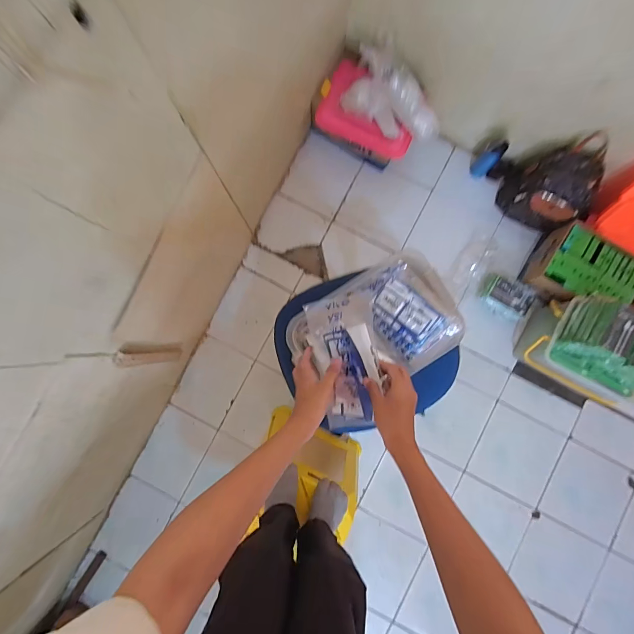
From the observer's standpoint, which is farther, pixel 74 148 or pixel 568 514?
pixel 568 514

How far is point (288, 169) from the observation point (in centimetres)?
134.3

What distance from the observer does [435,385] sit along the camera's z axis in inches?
33.99

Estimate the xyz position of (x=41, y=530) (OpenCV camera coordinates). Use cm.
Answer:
(-68.9, 53.4, 87.6)

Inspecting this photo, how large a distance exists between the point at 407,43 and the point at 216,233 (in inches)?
33.49

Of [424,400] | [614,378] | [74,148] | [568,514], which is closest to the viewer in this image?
[74,148]

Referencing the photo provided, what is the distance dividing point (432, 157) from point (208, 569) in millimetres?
1419

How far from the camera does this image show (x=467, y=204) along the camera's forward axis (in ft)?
4.333

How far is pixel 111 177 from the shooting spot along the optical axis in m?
0.565

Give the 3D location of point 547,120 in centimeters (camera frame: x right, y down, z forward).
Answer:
(71.2, -60.8, 108.3)

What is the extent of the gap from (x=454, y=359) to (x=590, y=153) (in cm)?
79.7

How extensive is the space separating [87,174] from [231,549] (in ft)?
1.764

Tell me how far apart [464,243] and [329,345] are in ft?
3.272

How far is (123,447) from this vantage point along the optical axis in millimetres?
1112

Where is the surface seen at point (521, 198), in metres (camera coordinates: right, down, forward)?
(0.696, -0.402, 1.191)

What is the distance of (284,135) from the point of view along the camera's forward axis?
1.167 m

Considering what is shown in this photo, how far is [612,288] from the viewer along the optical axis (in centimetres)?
114.0

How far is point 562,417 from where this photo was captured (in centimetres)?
126.3

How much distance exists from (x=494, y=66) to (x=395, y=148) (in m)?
0.360

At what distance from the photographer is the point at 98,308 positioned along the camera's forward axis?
0.682 meters

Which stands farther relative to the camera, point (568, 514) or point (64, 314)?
point (568, 514)

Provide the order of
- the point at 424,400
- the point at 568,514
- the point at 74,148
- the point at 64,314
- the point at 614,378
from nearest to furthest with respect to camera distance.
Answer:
the point at 74,148, the point at 64,314, the point at 424,400, the point at 614,378, the point at 568,514

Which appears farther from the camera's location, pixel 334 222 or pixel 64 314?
pixel 334 222
